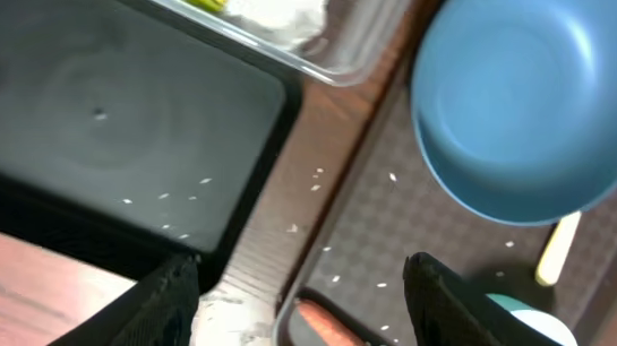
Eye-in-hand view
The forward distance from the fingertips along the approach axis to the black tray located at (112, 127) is 18.9 cm.
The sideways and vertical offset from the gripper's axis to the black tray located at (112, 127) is 14.3 cm to the left and 4.2 cm down.
